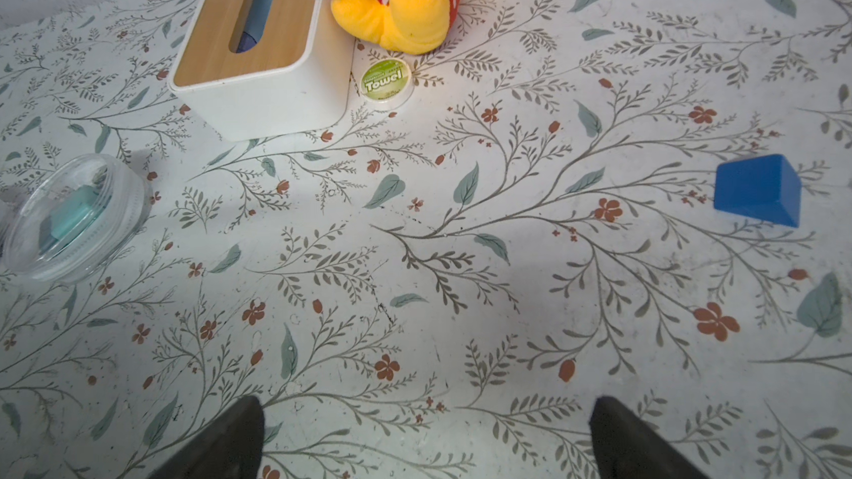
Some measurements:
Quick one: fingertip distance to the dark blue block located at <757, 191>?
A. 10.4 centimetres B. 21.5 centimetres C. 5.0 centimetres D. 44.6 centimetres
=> B
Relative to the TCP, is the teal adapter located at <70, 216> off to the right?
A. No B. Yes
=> A
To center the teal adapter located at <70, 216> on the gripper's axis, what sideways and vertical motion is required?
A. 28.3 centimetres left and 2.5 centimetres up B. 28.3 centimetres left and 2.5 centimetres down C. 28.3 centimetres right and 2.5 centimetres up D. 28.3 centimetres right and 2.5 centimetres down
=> B
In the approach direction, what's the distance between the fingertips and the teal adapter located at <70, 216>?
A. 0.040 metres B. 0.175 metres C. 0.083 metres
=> B
